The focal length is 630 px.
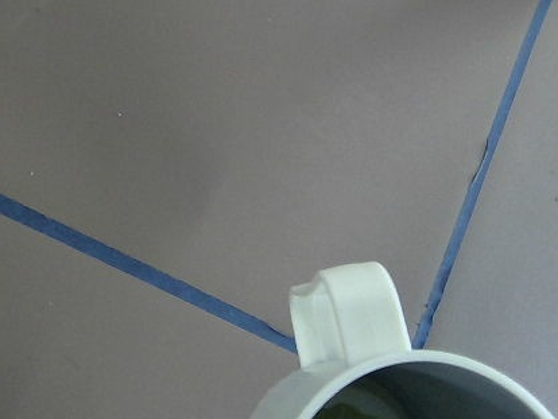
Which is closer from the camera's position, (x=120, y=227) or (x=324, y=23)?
(x=120, y=227)

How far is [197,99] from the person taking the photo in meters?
0.385

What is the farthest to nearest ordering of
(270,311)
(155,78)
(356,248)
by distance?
(356,248)
(270,311)
(155,78)

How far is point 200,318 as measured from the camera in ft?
1.251

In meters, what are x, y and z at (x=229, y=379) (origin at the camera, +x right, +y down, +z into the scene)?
(-0.030, 0.104, 0.388)

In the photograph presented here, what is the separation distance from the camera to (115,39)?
1.197 ft

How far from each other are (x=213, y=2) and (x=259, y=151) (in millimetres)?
99

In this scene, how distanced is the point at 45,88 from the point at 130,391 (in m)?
0.183

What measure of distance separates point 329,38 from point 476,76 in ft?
0.401

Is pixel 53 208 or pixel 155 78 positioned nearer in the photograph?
pixel 53 208

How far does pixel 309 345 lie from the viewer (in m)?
0.222

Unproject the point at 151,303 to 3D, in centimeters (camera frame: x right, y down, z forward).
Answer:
(-7.6, 5.6, 37.0)

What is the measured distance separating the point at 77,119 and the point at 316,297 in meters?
0.205

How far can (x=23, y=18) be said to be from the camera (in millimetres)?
344

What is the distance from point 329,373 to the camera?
0.200m

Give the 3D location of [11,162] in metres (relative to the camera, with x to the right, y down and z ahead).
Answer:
(-0.150, -0.026, 0.340)

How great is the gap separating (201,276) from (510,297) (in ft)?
0.774

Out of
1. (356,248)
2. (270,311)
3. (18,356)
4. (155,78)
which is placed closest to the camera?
(18,356)

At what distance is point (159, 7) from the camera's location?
37.6 cm

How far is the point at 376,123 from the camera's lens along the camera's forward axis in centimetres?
43.6

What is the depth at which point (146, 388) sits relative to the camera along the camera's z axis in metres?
0.367

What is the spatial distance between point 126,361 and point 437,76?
29.0cm
